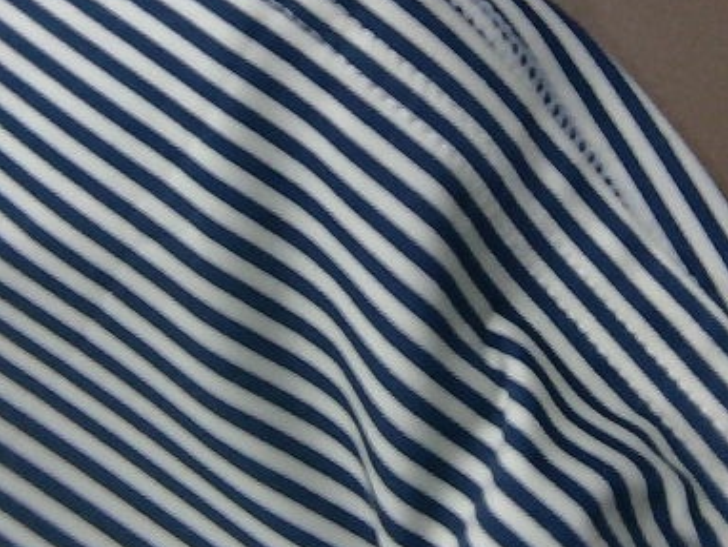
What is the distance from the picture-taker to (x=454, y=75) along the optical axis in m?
0.148

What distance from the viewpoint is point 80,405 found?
164 mm

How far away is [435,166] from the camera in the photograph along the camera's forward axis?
5.79 inches

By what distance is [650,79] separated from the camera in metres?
0.157

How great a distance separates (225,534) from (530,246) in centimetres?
7.4

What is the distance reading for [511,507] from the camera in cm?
14.7

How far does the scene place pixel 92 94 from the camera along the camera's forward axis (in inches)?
6.32

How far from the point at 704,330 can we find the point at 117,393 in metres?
0.104

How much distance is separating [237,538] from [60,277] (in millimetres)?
57

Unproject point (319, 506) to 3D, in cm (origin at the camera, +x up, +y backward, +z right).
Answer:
(-4.1, -15.8, -0.8)

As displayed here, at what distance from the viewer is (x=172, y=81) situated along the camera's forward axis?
15.7 cm

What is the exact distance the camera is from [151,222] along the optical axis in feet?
0.521

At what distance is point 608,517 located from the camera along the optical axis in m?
0.148

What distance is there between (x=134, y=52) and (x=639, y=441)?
4.42 inches

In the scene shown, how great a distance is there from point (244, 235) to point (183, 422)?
0.035 m

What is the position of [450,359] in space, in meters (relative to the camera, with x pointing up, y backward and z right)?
(-0.014, -0.150, 0.015)

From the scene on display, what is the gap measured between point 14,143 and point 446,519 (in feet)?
0.337

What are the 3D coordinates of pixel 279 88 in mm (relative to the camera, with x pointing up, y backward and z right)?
(32, -153, -15)
